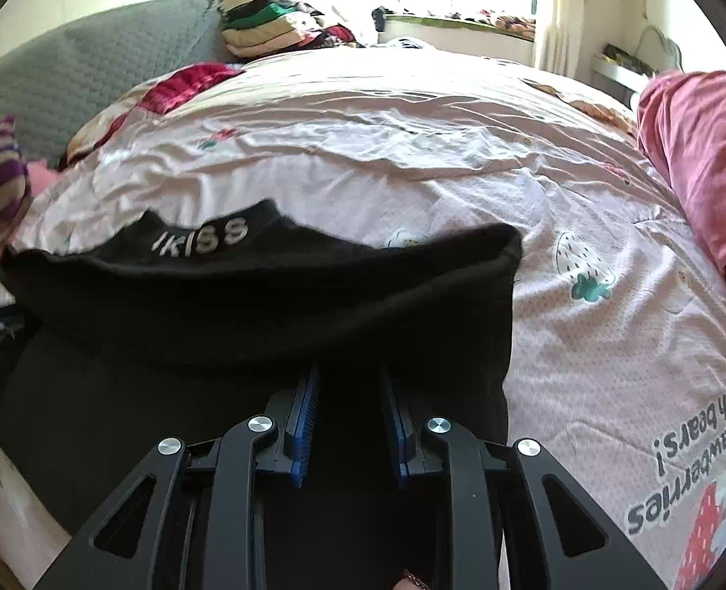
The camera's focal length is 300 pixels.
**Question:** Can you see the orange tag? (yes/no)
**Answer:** no

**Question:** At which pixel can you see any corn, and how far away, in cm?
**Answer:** no corn in this image

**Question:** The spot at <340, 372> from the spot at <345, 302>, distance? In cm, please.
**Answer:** 3.2 cm

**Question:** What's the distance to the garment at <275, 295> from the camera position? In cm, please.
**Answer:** 14.4 cm

